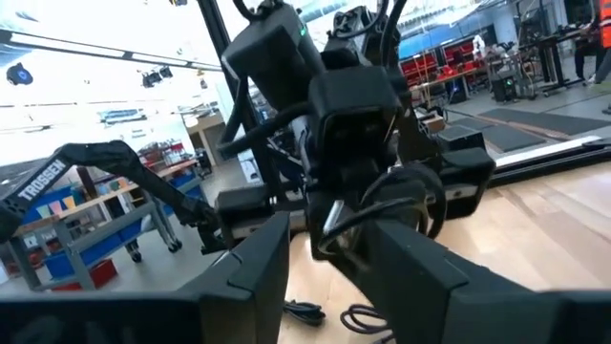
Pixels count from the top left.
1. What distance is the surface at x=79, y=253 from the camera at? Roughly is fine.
257 centimetres
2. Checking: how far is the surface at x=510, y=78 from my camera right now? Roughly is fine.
486 centimetres
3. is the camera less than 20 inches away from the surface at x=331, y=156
yes
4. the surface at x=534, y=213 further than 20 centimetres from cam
yes
